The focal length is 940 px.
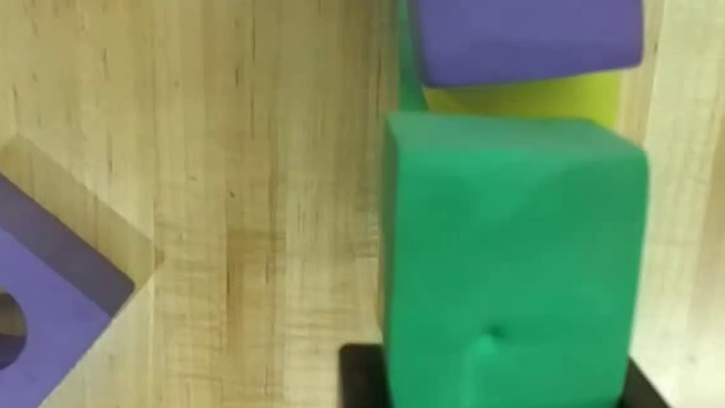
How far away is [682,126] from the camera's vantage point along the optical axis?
35.7 centimetres

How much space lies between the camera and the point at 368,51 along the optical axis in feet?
1.16

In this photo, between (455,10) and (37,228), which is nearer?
(455,10)

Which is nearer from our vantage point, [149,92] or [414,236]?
[414,236]

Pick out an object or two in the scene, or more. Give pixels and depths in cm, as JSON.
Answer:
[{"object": "green block", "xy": [513, 240], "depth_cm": 14.3}, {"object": "worktop", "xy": [201, 267], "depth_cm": 37.2}]

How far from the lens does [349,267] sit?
371 millimetres

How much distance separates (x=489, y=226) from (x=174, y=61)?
0.24 metres

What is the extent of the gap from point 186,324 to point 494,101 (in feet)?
0.72

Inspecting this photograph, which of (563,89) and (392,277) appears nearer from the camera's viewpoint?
(392,277)

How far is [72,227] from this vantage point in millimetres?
370

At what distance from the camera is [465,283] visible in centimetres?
14.4

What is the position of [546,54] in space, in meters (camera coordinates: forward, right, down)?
(0.163, 0.031, -0.025)

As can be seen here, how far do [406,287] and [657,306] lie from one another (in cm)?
25.5

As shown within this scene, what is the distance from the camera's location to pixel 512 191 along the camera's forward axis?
14.2 cm

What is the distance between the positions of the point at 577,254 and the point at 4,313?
29.8 centimetres

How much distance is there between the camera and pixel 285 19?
1.150ft

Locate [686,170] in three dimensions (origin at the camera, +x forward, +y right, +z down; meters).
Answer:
(0.361, 0.121, -0.012)

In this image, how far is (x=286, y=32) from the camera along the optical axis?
0.35m
